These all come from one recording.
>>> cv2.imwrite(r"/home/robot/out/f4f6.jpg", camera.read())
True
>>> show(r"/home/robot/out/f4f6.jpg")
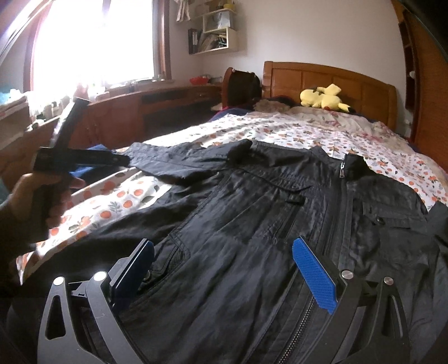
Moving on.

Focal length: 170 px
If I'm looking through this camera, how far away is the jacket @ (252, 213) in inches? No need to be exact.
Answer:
9
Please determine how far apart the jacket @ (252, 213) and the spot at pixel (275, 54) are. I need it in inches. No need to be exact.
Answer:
78
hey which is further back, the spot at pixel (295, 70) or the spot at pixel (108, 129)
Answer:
spot at pixel (295, 70)
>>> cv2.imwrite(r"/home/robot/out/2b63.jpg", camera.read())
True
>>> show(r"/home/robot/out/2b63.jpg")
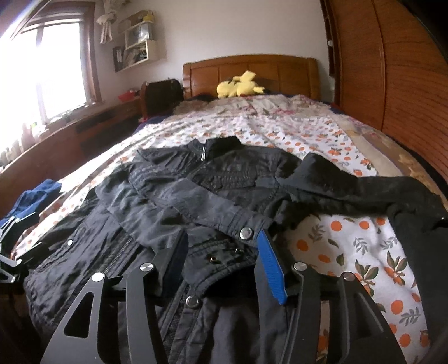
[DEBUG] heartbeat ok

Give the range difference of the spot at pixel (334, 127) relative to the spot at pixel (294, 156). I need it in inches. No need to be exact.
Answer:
7
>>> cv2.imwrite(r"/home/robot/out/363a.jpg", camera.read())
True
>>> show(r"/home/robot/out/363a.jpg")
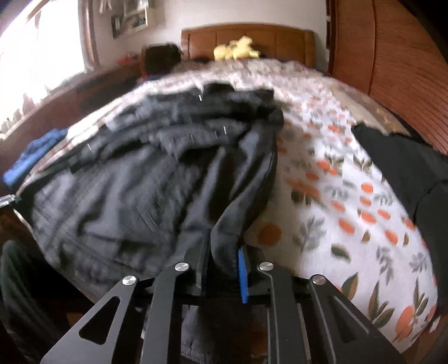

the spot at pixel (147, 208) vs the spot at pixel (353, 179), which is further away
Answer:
spot at pixel (353, 179)
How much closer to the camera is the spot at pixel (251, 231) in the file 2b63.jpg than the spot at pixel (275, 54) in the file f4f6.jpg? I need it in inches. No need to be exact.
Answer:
48
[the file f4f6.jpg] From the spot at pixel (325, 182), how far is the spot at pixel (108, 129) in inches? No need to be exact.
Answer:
46
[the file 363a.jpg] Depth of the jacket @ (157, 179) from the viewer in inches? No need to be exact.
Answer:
7
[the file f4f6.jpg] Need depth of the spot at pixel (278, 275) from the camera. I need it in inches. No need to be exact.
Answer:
6
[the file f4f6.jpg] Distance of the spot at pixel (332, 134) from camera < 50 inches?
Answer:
yes
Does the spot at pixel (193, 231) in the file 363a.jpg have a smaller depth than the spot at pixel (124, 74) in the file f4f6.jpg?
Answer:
yes
